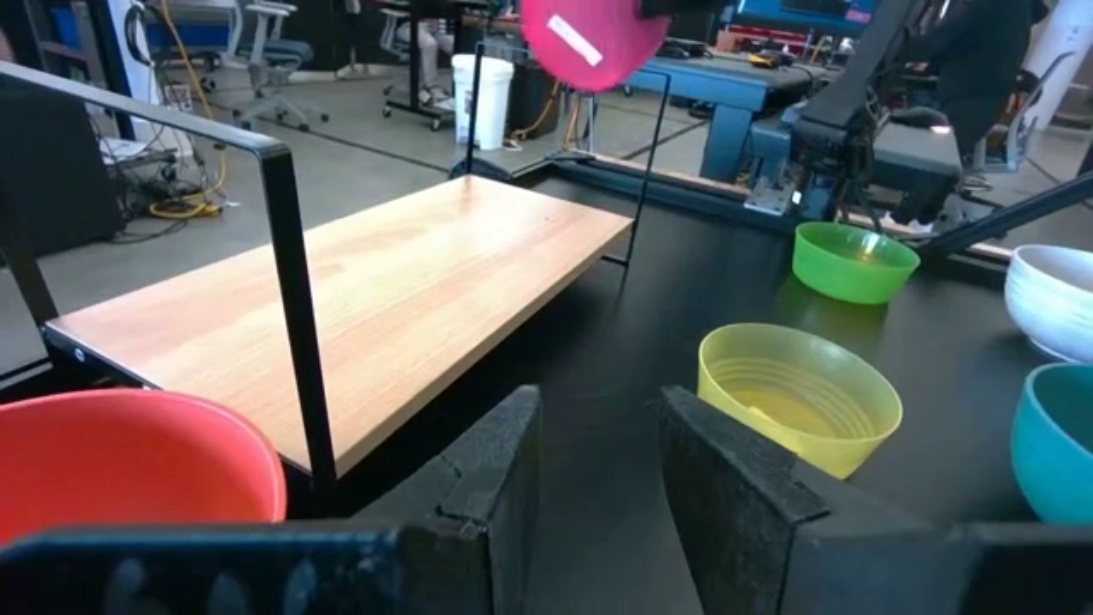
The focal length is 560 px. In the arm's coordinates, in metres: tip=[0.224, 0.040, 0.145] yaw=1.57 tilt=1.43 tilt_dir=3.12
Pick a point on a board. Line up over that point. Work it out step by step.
Board: pixel (378, 291)
Going straight down, the gripper lands: below the image
Error right in the image ≈ -0.112 m
Error up in the image ≈ 0.248 m
Image right, in the arm's axes = (cos(yaw), sin(yaw)) = (cos(1.57), sin(1.57)) = (0.001, 1.000)
Image up, in the arm's axes = (-sin(yaw), cos(yaw)) = (-1.000, 0.001)
Move = error right × image right + error up × image up = -0.112 × (0.001, 1.000) + 0.248 × (-1.000, 0.001) = (-0.248, -0.112) m
New position = tip + move = (0.224, 0.040) + (-0.248, -0.112) = (-0.024, -0.072) m
Distance to move = √((-0.248)² + (-0.112)²) = 0.272 m
Lined up already (within 0.02 m)? 0.272 ≥ 0.02, so no
